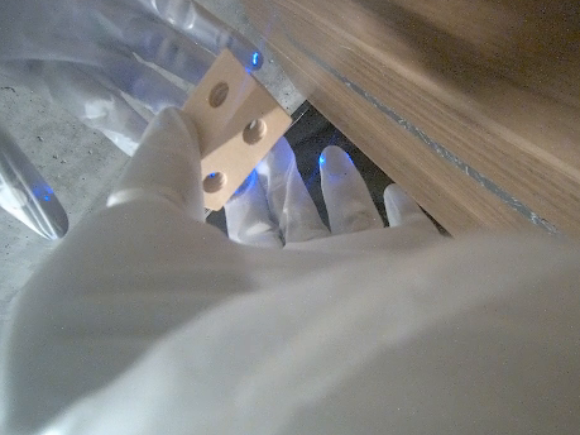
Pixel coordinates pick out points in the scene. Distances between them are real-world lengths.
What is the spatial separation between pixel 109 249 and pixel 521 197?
271 millimetres

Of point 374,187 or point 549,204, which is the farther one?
point 374,187

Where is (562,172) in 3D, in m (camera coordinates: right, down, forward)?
(0.163, -0.025, 0.157)

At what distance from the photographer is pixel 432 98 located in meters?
0.22

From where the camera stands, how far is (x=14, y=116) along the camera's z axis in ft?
1.87

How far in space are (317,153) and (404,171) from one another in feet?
0.97

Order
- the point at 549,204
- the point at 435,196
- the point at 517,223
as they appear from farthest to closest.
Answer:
the point at 435,196, the point at 517,223, the point at 549,204

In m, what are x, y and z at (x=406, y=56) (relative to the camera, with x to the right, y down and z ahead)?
(0.090, -0.114, 0.215)

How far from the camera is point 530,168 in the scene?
0.18 metres

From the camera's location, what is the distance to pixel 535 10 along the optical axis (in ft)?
0.36

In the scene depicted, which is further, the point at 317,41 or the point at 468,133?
the point at 317,41

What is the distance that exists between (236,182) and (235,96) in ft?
0.11

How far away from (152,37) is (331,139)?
542 millimetres

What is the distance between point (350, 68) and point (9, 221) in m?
0.80

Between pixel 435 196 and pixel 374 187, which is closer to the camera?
pixel 435 196

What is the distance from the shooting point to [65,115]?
605 mm

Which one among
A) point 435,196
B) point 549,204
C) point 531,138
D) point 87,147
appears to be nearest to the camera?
point 531,138

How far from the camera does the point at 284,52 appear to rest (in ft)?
1.87

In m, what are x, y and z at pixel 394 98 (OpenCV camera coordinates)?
(0.108, -0.111, 0.282)

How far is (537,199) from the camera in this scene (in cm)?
19.5

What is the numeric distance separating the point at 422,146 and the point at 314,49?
0.666ft

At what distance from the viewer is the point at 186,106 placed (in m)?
0.12

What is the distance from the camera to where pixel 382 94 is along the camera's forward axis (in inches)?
11.96
